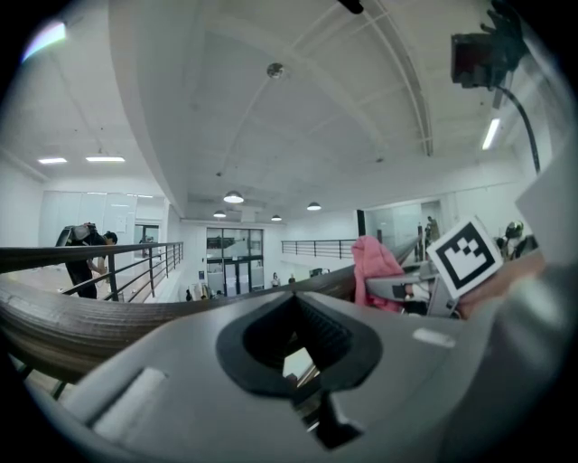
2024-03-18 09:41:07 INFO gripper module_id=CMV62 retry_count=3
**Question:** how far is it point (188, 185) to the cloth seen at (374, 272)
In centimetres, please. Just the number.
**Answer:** 625

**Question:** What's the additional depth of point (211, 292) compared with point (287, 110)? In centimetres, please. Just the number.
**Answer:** 356

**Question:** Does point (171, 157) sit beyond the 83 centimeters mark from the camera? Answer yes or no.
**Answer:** Yes.

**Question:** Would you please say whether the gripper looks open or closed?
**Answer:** The gripper appears to be open, with a gap visible between its black fingers.

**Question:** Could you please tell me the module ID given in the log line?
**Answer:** The module ID in the log line is CMV62.

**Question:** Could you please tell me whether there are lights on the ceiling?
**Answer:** Yes, there are several lights on the ceiling.

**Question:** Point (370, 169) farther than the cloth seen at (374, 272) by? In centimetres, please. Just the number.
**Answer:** 397

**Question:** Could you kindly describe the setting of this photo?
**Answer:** It is a spacious indoor area with white walls, a high ceiling and dark railings.

